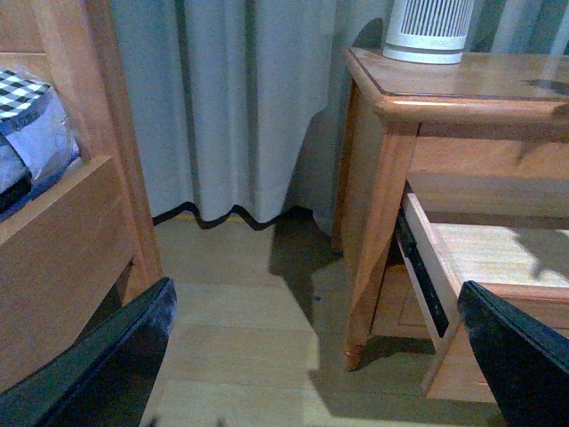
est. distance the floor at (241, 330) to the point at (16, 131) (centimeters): 50.4
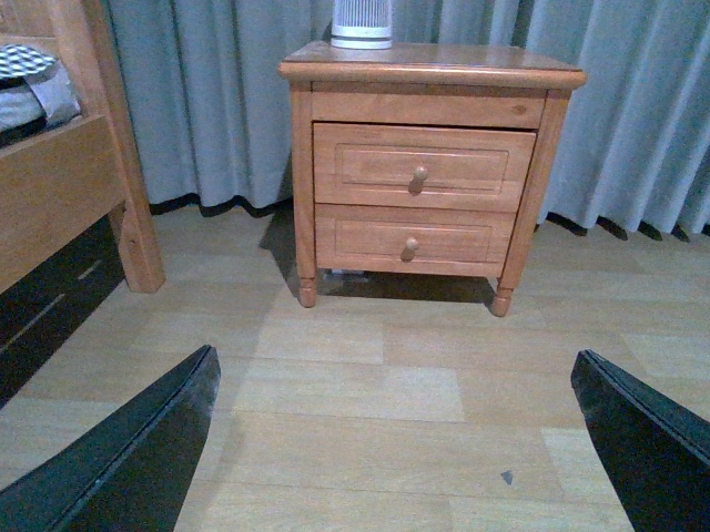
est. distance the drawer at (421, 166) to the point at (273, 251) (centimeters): 53.5
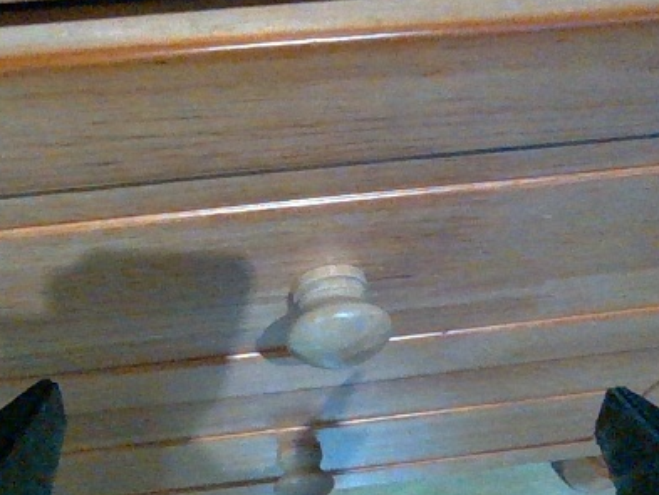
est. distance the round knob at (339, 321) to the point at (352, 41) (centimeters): 5.6
